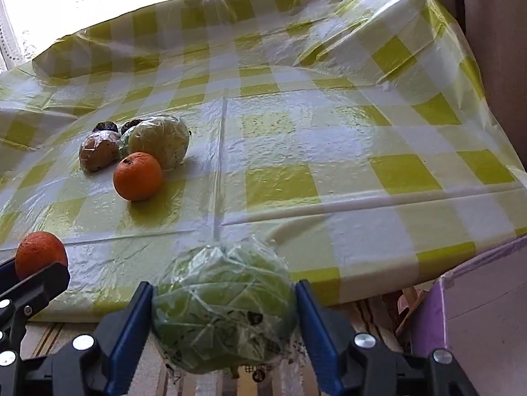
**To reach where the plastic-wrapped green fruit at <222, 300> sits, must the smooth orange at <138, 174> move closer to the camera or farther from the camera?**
closer

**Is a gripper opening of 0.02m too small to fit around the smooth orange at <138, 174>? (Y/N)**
Y

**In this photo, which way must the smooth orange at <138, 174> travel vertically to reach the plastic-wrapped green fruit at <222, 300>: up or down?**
down

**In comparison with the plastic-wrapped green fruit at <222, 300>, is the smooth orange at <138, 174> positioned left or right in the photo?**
left

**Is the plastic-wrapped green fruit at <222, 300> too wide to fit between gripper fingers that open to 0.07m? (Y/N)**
N

